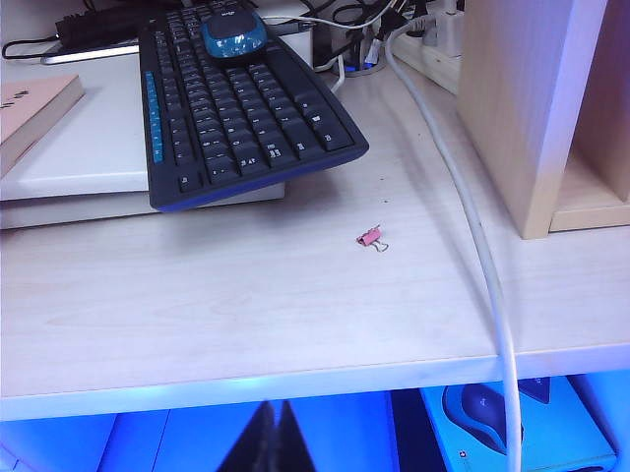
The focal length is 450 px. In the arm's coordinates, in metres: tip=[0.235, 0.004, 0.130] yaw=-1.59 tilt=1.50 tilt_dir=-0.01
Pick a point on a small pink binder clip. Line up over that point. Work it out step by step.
Small pink binder clip: at (371, 237)
Going straight down, the gripper lands: below the picture
Offset right in the picture ~ 0.026 m
Offset up in the picture ~ 0.208 m
Picture right, in the arm's axes = (cos(yaw), sin(yaw)) = (cos(-1.59), sin(-1.59)) = (-0.019, -1.000)
Picture up, in the arm's axes = (-sin(yaw), cos(yaw)) = (1.000, -0.019)
Move = offset right * picture right + offset up * picture up = 0.026 * (-0.019, -1.000) + 0.208 * (1.000, -0.019) = (0.208, -0.030) m
Target = tip + move = (0.235, 0.004) + (0.208, -0.030) = (0.443, -0.026) m
Length of the move = sqrt(0.208**2 + (-0.030)**2) = 0.210 m
Lined up already (within 0.02 m)? 0.210 >= 0.02, so no
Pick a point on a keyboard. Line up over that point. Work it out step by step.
Keyboard: at (237, 109)
Going straight down, the gripper lands: below the picture
Offset right in the picture ~ -0.064 m
Offset up in the picture ~ 0.273 m
Picture right, in the arm's axes = (cos(yaw), sin(yaw)) = (cos(-1.59), sin(-1.59)) = (-0.019, -1.000)
Picture up, in the arm's axes = (-sin(yaw), cos(yaw)) = (1.000, -0.019)
Move = offset right * picture right + offset up * picture up = -0.064 * (-0.019, -1.000) + 0.273 * (1.000, -0.019) = (0.274, 0.059) m
Target = tip + move = (0.235, 0.004) + (0.274, 0.059) = (0.509, 0.063) m
Length of the move = sqrt(0.274**2 + 0.059**2) = 0.280 m
Lined up already (within 0.02 m)? 0.280 >= 0.02, so no
